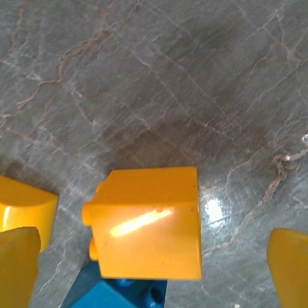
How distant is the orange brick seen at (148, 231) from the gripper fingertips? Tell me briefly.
0.4 centimetres in a straight line.
